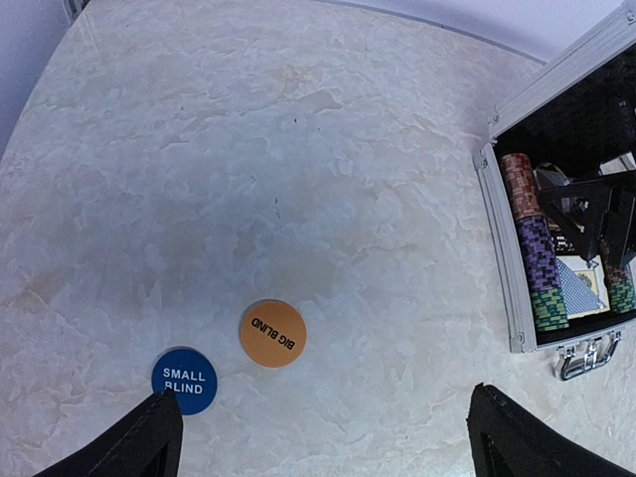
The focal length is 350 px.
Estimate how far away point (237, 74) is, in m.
0.326
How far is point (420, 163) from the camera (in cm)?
32.8
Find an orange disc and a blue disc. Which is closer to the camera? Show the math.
Orange disc: pixel (272, 327), depth: about 25.0 cm
Blue disc: pixel (184, 372), depth: about 22.6 cm
Comparison: 22.6 < 25.0
Answer: blue disc
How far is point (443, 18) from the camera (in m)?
0.452
